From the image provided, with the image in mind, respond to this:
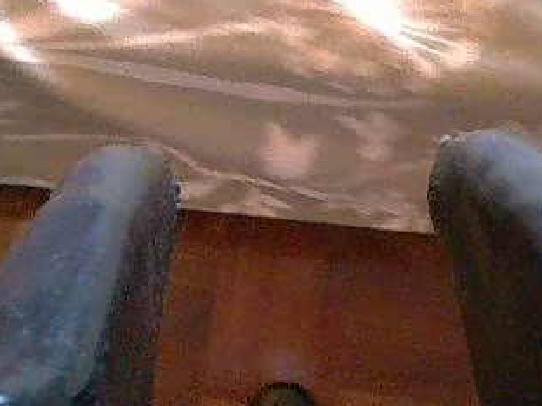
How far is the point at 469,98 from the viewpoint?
0.32 meters

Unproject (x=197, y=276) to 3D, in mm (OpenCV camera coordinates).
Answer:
(-74, 74, 698)

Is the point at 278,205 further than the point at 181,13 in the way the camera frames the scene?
Yes

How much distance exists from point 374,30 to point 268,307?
0.44 m

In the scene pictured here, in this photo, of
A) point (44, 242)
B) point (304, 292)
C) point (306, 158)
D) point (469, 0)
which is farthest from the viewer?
point (304, 292)

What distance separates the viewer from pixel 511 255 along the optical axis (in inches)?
2.92

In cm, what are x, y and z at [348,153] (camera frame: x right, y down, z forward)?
(4.3, -2.8, 39.4)

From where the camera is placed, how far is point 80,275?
6.4cm

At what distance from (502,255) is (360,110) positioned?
27.4 centimetres

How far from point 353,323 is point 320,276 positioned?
56 mm

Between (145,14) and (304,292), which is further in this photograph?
(304,292)

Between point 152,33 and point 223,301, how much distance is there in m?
0.42

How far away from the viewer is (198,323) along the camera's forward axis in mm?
693

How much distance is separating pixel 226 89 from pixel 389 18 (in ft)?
0.30

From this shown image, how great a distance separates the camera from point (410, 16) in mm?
286

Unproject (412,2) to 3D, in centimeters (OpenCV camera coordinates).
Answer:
(5.7, -8.1, 28.2)

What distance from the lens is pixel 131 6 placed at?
11.82 inches

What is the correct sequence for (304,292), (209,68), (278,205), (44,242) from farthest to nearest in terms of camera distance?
(304,292) → (278,205) → (209,68) → (44,242)

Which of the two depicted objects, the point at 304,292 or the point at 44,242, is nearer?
the point at 44,242

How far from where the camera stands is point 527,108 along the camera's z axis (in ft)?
1.07

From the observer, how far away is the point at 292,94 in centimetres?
33.9

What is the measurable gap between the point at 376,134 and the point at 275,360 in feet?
1.22

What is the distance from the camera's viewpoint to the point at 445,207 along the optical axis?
98 millimetres
